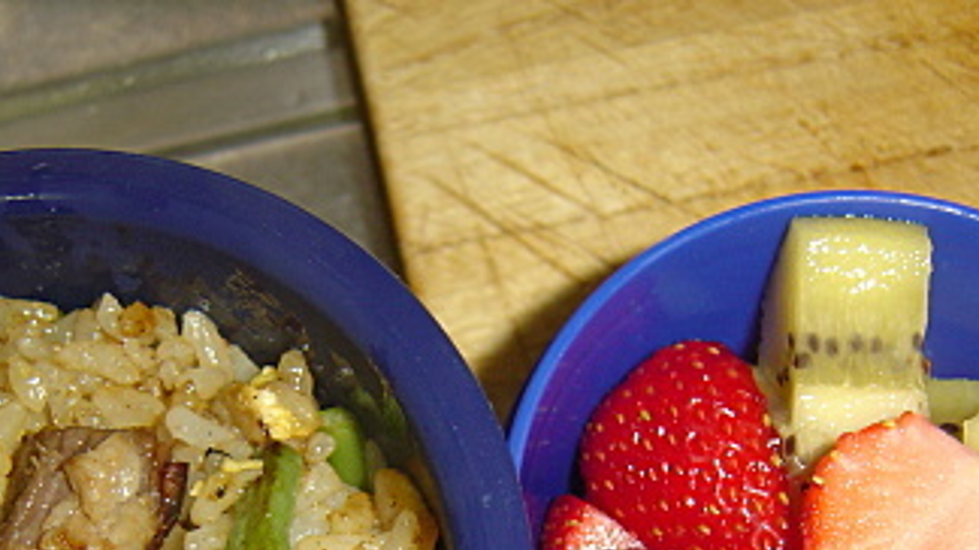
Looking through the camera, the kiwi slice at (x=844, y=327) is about twenty-six centimetres away.
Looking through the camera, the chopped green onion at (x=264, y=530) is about twenty-three centimetres away.
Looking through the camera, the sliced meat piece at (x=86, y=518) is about twenty-four centimetres away.
